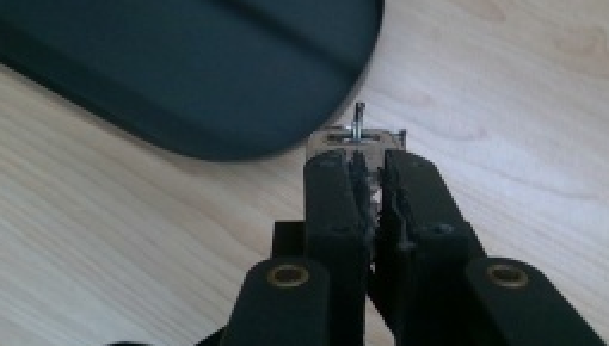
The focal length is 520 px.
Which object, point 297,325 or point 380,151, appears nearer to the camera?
point 297,325

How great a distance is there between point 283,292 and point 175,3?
24.4cm

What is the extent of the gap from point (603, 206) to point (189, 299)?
0.715 ft

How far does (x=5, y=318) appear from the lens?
0.28 metres

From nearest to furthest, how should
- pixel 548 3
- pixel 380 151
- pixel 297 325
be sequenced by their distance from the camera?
pixel 297 325, pixel 380 151, pixel 548 3

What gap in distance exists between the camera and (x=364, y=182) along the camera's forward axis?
10.9 cm

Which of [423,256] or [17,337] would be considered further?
[17,337]

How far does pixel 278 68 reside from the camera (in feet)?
0.90

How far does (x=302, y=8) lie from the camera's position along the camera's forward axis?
273 millimetres

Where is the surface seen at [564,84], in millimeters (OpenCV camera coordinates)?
(135, -46, 262)

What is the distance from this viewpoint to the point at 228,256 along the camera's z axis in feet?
0.90

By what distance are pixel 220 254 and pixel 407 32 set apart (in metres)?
0.15

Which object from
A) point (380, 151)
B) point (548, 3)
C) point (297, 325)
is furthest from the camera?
point (548, 3)

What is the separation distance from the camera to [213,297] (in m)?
0.27

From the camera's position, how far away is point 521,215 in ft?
0.86

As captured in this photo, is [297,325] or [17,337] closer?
[297,325]

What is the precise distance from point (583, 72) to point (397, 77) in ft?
0.32

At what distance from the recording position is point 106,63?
11.08 inches

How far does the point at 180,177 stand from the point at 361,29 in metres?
0.12

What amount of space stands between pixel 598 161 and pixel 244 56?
191 mm

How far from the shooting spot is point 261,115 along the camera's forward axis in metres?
0.27

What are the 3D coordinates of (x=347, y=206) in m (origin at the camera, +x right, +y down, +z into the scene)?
(0.007, 0.006, 0.087)

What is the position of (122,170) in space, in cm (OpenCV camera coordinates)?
(-9.6, -0.1, 27.9)
